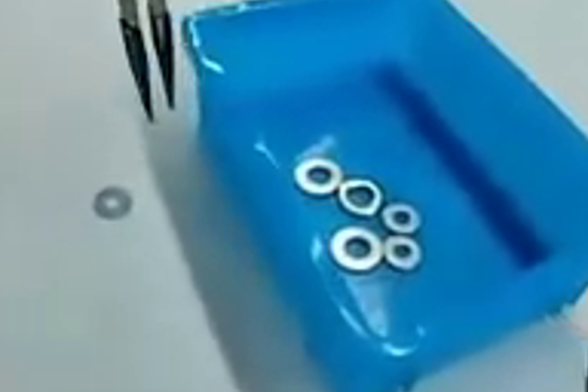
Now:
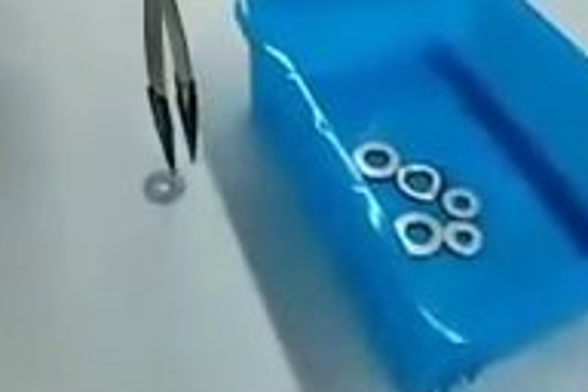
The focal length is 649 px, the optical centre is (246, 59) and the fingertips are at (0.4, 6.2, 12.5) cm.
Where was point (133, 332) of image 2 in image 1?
[82, 344]
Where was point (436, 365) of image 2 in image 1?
[373, 378]
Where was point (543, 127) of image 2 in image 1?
[485, 143]
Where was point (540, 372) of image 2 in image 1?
[476, 382]
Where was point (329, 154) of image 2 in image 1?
[273, 172]
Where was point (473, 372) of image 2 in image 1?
[408, 383]
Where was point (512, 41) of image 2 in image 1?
[456, 59]
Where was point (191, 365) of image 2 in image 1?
[138, 377]
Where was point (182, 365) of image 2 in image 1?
[129, 377]
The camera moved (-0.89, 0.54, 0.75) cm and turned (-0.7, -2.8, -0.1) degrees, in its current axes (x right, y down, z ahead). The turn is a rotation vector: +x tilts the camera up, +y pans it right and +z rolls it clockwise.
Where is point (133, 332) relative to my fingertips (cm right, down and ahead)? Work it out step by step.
In image 1: (82, 344)
Lens distortion: too large to triangulate
Estimated depth ≈ 19.9 cm
Right of the camera ≈ -3.7 cm
Down from the camera ≈ 9.0 cm
Offset = (right, down, depth) - fingertips = (-3.7, 9.0, 19.9) - (0.4, 6.2, 12.5) = (-4.1, 2.8, 7.4) cm
Would closing now pinch that exact spot? no
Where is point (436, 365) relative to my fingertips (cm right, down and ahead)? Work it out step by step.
In image 1: (373, 378)
Lens distortion: too large to triangulate
Estimated depth ≈ 15.8 cm
Right of the camera ≈ 5.2 cm
Down from the camera ≈ 8.4 cm
Offset = (right, down, depth) - fingertips = (5.2, 8.4, 15.8) - (0.4, 6.2, 12.5) = (4.8, 2.2, 3.3) cm
Would closing now pinch that exact spot? no
